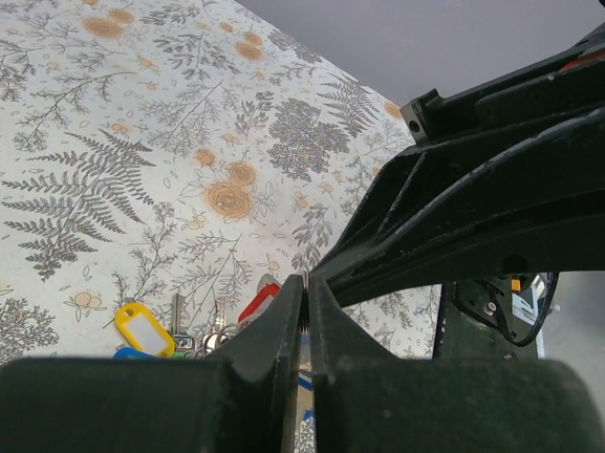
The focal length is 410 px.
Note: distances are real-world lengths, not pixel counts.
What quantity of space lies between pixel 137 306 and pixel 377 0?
0.573m

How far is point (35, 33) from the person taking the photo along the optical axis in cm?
41.3

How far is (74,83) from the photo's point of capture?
394mm

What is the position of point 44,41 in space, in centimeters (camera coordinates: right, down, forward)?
(-25.7, -18.4, 41.2)

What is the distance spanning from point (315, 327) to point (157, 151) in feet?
1.092

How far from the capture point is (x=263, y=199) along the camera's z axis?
1.323ft

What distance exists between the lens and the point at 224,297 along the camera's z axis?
0.320m

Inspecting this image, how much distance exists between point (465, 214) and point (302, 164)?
341 mm

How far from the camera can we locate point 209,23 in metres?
0.565

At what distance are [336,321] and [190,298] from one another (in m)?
0.231

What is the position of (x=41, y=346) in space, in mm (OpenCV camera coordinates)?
(-159, 73, 249)

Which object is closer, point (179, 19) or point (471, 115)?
point (471, 115)

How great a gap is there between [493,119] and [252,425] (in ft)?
0.427

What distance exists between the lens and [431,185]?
0.545 ft

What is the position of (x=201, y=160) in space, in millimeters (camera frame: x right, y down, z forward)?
(-98, -64, 400)

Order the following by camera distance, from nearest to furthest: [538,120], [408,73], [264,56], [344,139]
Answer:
1. [538,120]
2. [344,139]
3. [264,56]
4. [408,73]

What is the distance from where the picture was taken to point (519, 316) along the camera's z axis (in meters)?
0.451

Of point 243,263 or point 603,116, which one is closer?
point 603,116

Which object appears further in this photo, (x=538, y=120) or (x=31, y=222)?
(x=31, y=222)

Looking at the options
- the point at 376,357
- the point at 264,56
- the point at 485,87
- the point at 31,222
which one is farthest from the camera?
the point at 264,56

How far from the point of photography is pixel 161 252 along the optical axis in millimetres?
322

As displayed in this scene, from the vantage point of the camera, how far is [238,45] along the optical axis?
56.2cm

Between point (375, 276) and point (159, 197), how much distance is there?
0.841ft
